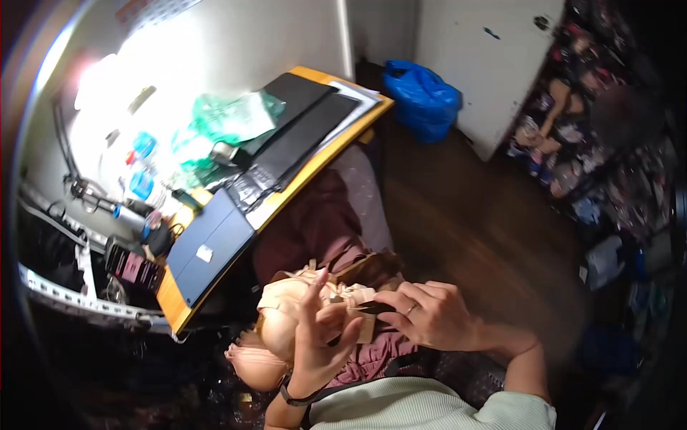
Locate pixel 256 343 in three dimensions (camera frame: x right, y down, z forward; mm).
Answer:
(-205, 271, 382)

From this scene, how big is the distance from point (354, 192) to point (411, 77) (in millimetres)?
877

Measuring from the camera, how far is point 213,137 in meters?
0.418

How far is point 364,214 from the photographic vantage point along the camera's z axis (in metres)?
0.753

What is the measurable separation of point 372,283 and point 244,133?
480 mm

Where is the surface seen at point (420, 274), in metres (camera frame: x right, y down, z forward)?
(0.414, 0.345, 1.253)

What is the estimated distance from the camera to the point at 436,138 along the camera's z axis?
4.001 feet

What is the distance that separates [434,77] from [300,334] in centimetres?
147.1

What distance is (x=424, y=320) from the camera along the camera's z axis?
0.658 ft

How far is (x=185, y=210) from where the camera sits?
442 millimetres

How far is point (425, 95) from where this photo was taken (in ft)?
3.442

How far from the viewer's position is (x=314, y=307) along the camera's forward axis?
212mm

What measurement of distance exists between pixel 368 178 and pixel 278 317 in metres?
0.556

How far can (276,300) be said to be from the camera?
361mm

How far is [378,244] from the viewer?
81.7 centimetres

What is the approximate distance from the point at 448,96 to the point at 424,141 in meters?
0.344

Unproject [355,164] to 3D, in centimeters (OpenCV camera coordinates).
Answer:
(1.2, -18.6, 75.6)

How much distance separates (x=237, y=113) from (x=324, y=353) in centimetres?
54.7
